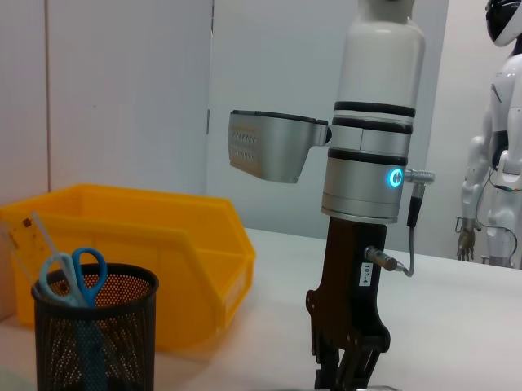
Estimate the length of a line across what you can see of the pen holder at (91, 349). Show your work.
Physical span: about 7.5 cm
Edges: (35, 327), (154, 327)
Span in pixels = 154 - 35 = 119 px
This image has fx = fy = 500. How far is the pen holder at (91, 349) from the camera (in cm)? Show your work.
Distance = focal length * physical span / span in pixels = 500 * 7.5 / 119 = 31.5 cm
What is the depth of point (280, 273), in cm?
66.9
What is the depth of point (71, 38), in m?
0.54
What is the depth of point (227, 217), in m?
0.54
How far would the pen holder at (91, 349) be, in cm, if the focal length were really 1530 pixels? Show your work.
Distance = focal length * physical span / span in pixels = 1530 * 7.5 / 119 = 96.4 cm
